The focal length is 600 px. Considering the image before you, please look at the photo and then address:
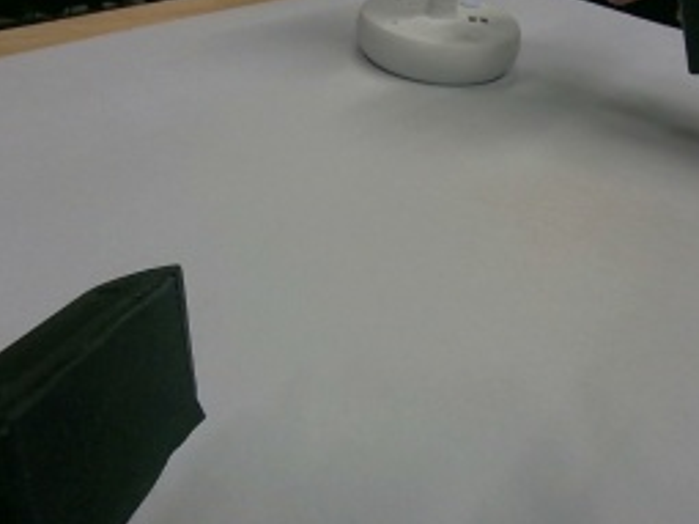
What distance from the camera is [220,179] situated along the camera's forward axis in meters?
0.300

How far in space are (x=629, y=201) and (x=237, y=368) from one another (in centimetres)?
21.9

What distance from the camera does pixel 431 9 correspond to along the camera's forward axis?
0.418 metres

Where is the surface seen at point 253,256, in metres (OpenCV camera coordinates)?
(-0.039, -0.002, 0.256)

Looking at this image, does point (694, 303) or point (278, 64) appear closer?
point (694, 303)

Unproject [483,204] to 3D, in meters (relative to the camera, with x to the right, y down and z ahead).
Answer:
(0.068, -0.029, 0.293)

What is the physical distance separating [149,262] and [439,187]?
14.1 centimetres

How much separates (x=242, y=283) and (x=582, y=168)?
20.2 cm

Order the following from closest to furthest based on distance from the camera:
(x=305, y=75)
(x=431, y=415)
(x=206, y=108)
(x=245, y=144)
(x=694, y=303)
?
(x=431, y=415) < (x=694, y=303) < (x=245, y=144) < (x=206, y=108) < (x=305, y=75)

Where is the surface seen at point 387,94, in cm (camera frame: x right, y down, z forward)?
(2.6, -10.8, 38.6)

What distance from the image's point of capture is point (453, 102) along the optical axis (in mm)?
382

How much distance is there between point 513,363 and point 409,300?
0.160 feet

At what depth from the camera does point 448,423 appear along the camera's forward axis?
19.3 centimetres

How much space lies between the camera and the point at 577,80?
42.4cm

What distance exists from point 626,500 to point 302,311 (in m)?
0.130

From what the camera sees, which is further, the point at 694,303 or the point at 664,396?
the point at 694,303

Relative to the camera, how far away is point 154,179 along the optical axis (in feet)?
0.978

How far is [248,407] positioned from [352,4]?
430 millimetres

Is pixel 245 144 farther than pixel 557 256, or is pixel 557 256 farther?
pixel 245 144

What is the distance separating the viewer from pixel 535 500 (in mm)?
172

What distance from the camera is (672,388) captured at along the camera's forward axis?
20.5 cm

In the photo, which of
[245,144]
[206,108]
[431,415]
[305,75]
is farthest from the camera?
[305,75]

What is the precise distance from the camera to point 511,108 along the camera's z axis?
0.380m
